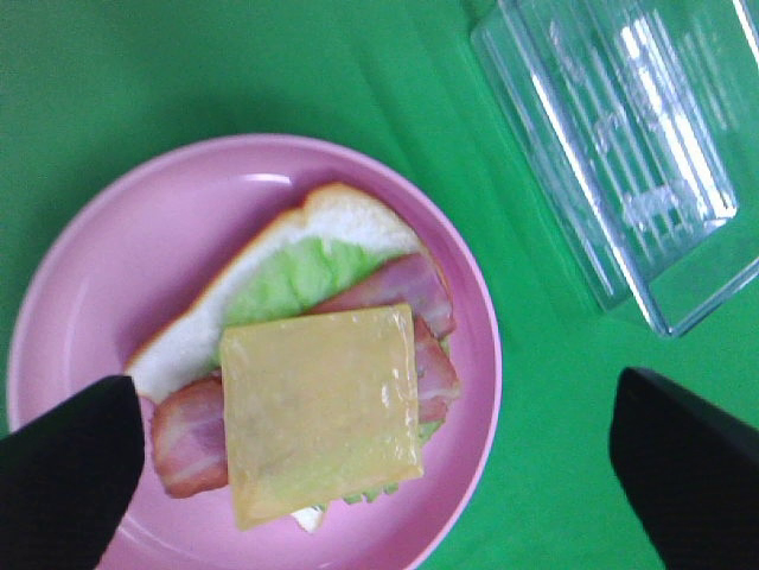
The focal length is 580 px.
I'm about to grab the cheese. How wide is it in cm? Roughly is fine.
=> roughly 9 centimeters
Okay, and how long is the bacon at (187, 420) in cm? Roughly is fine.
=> roughly 4 centimeters
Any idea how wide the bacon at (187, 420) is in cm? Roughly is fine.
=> roughly 3 centimeters
